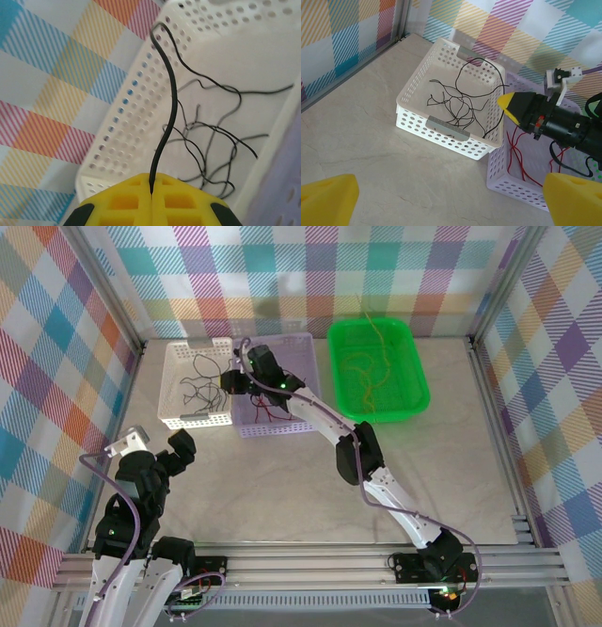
[request] Looking at this photo, what's the depth of the lilac basket at (503, 174)?
[reply] 12.2 inches
[request] Looking at this photo, what's the depth of the white basket at (442, 127)?
[reply] 12.6 inches
[request] Looking at this photo, what's the depth of the spot at pixel (375, 111)?
[reply] 15.3 inches
[request] Looking at this photo, what's the depth of the spot at pixel (377, 87)?
[reply] 16.9 inches
[request] Looking at this photo, what's the depth of the spot at pixel (478, 197)?
[reply] 13.7 inches
[request] Looking at this photo, what's the depth of the spot at pixel (420, 106)?
[reply] 17.1 inches
[request] What's the distance to the spot at pixel (478, 43) from the camera position?
[reply] 23.8 inches
